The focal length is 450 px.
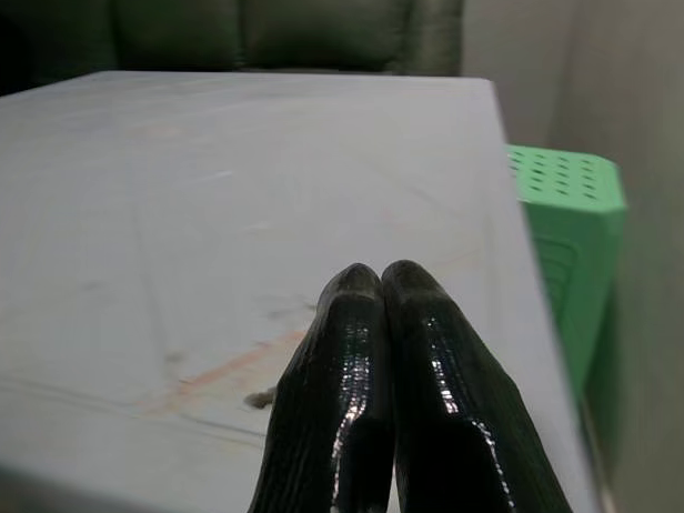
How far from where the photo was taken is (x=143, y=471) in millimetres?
161

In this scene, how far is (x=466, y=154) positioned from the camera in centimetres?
44.3

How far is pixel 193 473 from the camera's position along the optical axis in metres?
0.159

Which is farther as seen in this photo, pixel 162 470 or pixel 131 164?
pixel 131 164

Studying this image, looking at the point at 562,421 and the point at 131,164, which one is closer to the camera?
the point at 562,421

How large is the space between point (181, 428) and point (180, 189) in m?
0.250

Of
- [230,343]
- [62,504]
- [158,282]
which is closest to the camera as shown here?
[62,504]

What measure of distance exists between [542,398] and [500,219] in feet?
0.539

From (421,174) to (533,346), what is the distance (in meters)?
0.221

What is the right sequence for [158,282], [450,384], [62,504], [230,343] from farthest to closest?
[158,282]
[230,343]
[62,504]
[450,384]

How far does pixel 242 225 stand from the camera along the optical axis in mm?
322

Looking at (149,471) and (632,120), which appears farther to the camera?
(632,120)

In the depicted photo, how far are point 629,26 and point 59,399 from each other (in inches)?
48.61

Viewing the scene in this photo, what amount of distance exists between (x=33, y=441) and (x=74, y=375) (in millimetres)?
33

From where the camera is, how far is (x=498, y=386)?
0.064m

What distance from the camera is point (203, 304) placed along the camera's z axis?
243mm

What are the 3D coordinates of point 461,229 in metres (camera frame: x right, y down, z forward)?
(0.082, -0.019, 0.311)

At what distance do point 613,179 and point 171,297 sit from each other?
767 millimetres

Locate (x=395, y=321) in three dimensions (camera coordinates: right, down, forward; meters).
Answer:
(0.009, 0.011, 0.074)

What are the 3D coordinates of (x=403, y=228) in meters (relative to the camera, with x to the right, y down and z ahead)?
(0.043, -0.020, 0.315)

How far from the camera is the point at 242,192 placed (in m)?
0.372

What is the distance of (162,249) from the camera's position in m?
0.294

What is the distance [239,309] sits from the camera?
23.9 cm
